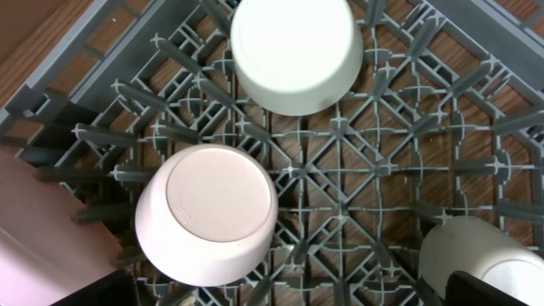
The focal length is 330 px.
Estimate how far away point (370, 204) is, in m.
0.32
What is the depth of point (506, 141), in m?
0.31
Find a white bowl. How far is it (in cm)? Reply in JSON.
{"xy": [208, 215], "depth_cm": 24.0}
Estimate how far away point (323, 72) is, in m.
0.25
